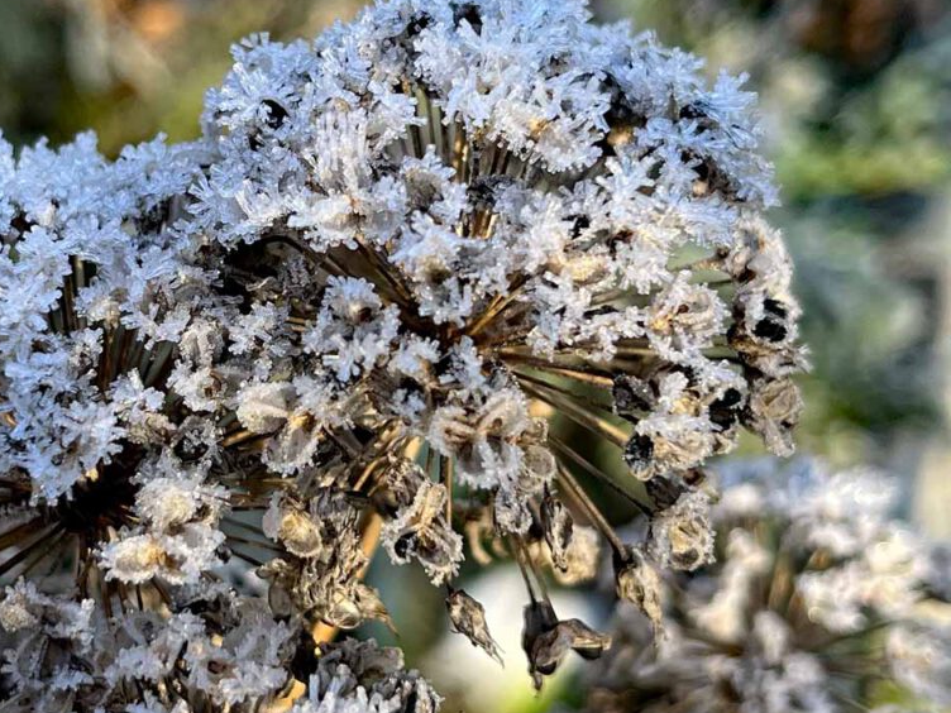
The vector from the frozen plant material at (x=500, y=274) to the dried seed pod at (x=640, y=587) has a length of 3.3 centimeters.
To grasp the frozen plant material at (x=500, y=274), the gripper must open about 5.3 centimeters.
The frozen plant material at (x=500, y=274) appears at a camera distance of 12.4 centimeters.
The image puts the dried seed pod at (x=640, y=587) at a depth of 13.8 centimeters.
